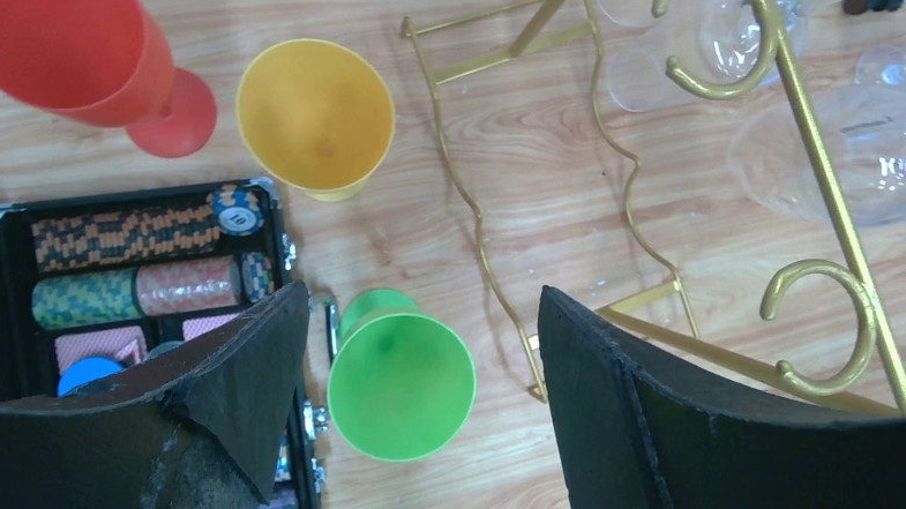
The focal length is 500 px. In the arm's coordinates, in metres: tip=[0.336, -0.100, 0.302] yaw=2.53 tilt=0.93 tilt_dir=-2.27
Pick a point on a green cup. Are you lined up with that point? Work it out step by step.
Green cup: pixel (401, 381)
Going straight down, the gripper lands at: (378, 268)
Offset right in the picture ≈ 0.013 m
Offset up in the picture ≈ -0.075 m
Picture right, in the arm's axes = (cos(yaw), sin(yaw)) = (cos(2.53), sin(2.53)) = (-0.819, 0.574)
Picture up, in the arm's axes = (-sin(yaw), cos(yaw)) = (-0.574, -0.819)
Move = offset right · picture right + offset up · picture up = 0.013 · (-0.819, 0.574) + (-0.075) · (-0.574, -0.819) = (0.032, 0.069) m
New position = tip + move = (0.336, -0.100) + (0.032, 0.069) = (0.368, -0.031) m
Distance to move = √(0.032² + 0.069²) = 0.076 m
Lined up (within 0.02 m)? 0.076 ≥ 0.02, so no
